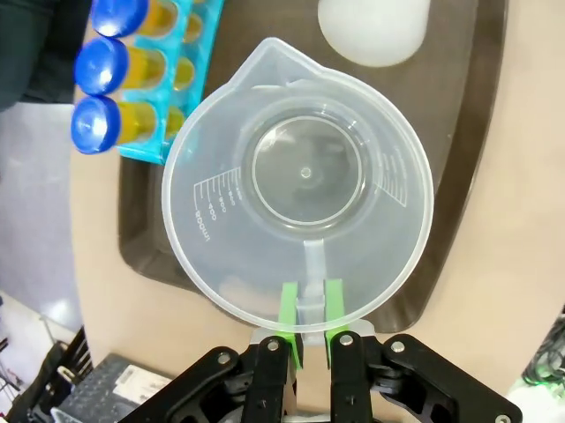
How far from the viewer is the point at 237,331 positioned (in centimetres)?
32.6

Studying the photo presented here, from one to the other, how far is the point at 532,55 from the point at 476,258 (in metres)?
0.206

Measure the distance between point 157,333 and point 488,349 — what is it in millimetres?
396

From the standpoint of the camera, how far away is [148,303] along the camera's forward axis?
0.328m

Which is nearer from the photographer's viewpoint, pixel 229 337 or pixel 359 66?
pixel 359 66

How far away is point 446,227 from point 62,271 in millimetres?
1895

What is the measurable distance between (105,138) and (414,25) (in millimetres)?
202

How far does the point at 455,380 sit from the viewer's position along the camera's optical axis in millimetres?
76

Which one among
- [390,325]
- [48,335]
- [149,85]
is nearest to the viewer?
[149,85]

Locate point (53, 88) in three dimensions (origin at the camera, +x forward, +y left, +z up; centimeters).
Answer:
(36.4, 34.8, 19.2)

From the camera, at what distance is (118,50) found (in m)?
0.138

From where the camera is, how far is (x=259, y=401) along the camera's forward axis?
0.077 meters

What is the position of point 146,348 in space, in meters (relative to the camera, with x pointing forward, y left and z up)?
(0.353, 0.173, -0.166)

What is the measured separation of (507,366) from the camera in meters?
0.312

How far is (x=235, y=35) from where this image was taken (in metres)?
0.227

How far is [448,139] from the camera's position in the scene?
237mm

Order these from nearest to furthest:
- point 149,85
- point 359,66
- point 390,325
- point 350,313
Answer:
point 350,313 → point 149,85 → point 359,66 → point 390,325

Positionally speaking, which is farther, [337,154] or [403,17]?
[337,154]

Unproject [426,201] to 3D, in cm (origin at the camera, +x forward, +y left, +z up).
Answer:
(10.0, -4.7, 0.5)

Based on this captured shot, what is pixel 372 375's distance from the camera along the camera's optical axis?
96 mm

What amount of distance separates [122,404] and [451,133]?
436 millimetres

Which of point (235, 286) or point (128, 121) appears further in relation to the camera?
point (128, 121)

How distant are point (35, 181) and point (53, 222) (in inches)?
9.77
